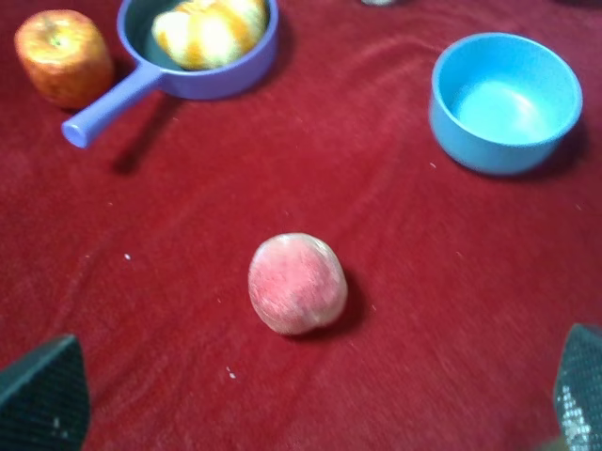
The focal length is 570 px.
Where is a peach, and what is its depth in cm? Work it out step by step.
Position in the image: (296, 283)
Edges: (281, 235), (311, 330)
Apparent span = √((311 − 281)² + (330 − 235)²) = 100 px
Real span ≈ 6.9 cm
Depth = focal length × real span / apparent span = 570 × 6.9 / 100 = 39.3 cm
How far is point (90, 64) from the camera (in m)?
0.492
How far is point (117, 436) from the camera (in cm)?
38.9
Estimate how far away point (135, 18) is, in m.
0.559
